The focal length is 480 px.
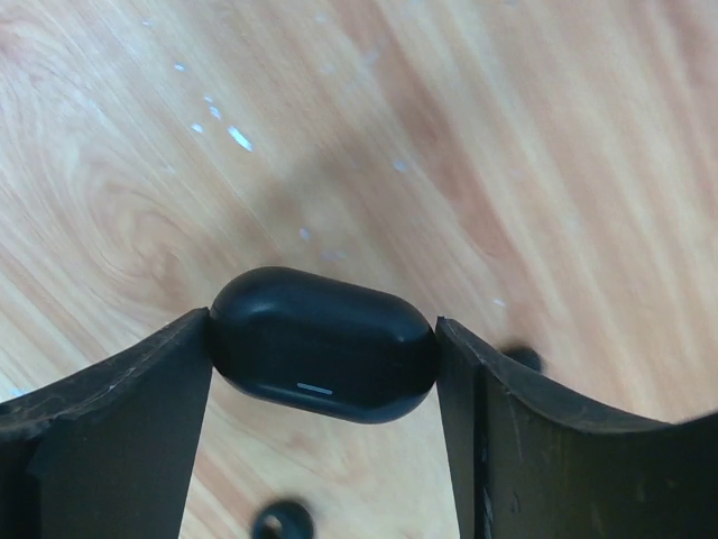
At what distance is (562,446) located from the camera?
6.7 cm

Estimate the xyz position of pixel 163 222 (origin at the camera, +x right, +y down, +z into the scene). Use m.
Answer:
(-0.064, -0.015, 0.155)

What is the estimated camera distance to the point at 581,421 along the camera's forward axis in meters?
0.07

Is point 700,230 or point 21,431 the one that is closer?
point 21,431

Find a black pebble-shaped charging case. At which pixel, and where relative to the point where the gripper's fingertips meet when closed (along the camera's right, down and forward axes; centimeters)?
(323, 359), offset (0.2, 0.6, -2.3)

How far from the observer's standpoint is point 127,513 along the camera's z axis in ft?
0.30

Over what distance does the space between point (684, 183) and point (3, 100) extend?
0.798 ft

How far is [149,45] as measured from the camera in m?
0.14

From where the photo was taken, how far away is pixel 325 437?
192mm

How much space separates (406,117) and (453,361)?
0.08 meters

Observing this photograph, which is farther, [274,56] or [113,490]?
[274,56]

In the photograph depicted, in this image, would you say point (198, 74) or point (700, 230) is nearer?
point (198, 74)

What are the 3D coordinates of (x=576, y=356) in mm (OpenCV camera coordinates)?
(93, 37, 209)

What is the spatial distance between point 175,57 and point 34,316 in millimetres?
95

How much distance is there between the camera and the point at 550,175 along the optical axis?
18.2 cm

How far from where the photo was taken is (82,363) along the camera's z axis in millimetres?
162

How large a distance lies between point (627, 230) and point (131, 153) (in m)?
0.19

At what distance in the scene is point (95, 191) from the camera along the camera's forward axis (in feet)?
0.48
